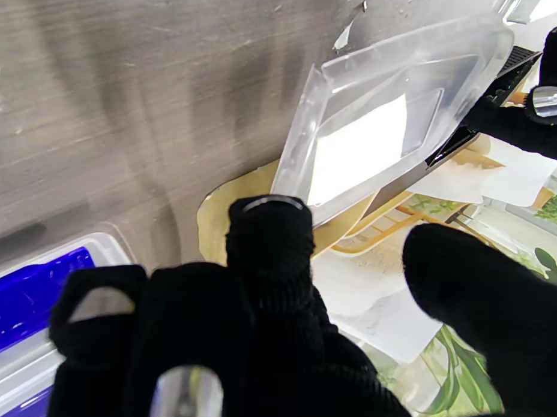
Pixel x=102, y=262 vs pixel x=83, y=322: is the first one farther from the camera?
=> yes
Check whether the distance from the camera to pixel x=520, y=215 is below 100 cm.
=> yes
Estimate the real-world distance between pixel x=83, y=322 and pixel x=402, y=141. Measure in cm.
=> 19.1 cm
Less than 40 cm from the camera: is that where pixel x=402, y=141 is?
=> yes
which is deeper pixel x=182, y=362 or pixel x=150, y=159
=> pixel x=150, y=159
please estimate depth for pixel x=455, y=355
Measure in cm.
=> 47.5 cm
